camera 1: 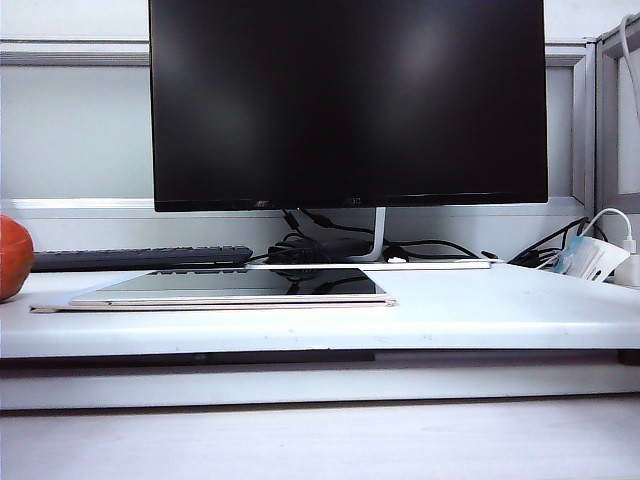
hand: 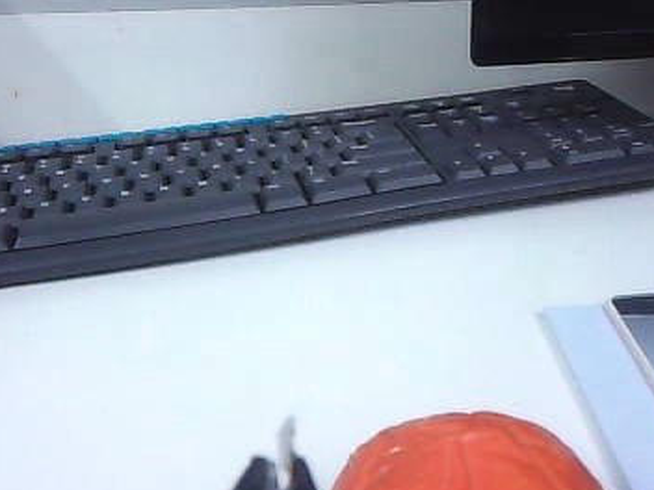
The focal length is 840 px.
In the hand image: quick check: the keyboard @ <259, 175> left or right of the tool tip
Left for the keyboard @ <259, 175>.
